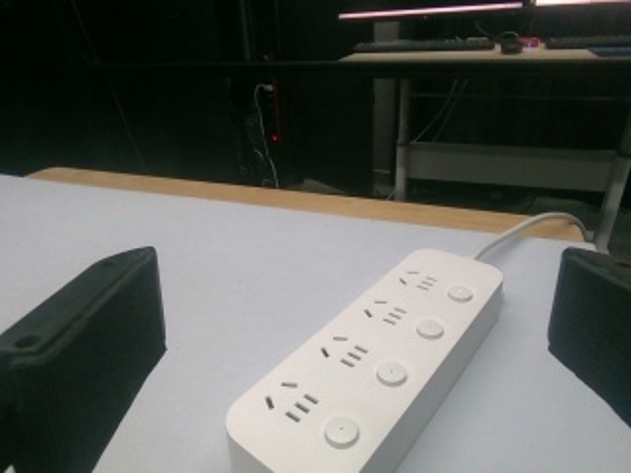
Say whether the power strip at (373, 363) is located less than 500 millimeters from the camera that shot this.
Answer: yep
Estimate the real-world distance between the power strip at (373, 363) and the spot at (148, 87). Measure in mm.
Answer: ~1621 millimeters
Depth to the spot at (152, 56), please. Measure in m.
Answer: ~1.469 meters
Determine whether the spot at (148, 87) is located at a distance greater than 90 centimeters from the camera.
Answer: yep
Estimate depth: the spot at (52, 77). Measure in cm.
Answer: ~139.7 centimeters
